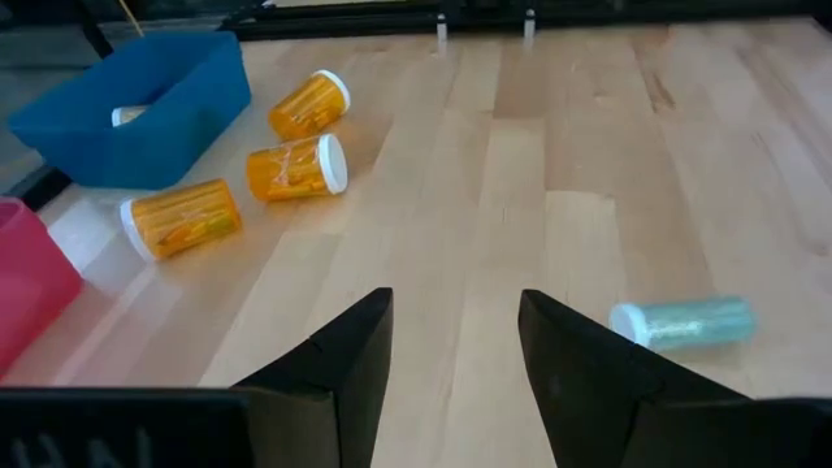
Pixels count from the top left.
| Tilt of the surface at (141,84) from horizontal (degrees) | 85 |
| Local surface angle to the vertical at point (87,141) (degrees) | 6 |
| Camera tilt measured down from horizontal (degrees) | 45 |
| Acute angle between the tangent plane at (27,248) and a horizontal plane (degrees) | 85 |
